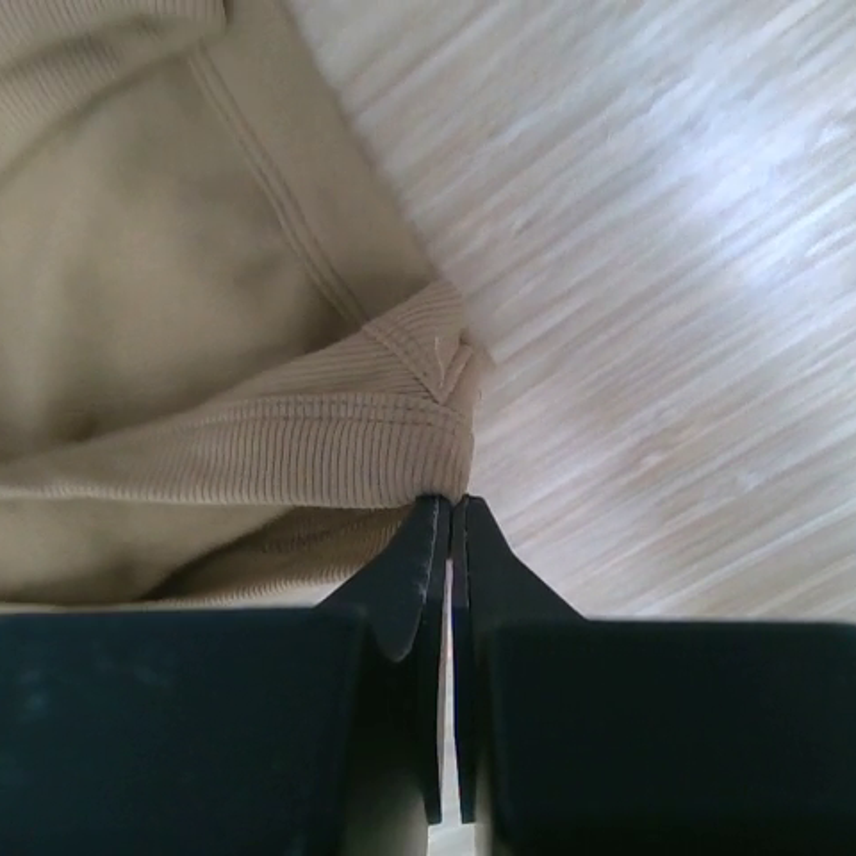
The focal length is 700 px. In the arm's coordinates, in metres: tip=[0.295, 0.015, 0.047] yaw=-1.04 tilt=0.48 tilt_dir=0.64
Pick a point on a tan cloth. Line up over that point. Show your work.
Tan cloth: at (186, 364)
Going straight down, the gripper lands at: (462, 440)
Gap right in the picture ≈ -0.069 m
Gap up in the picture ≈ 0.020 m
Picture right, in the arm's axes = (cos(yaw), sin(yaw)) = (cos(-1.04), sin(-1.04)) = (0.506, -0.862)
Picture up, in the arm's axes = (-sin(yaw), cos(yaw)) = (0.862, 0.506)
Move = gap right × picture right + gap up × picture up = -0.069 × (0.506, -0.862) + 0.020 × (0.862, 0.506) = (-0.018, 0.070) m
New position = tip + move = (0.295, 0.015) + (-0.018, 0.070) = (0.277, 0.085) m
Length of the move = √((-0.018)² + 0.070²) = 0.072 m
Lined up already (within 0.02 m)? 0.072 ≥ 0.02, so no
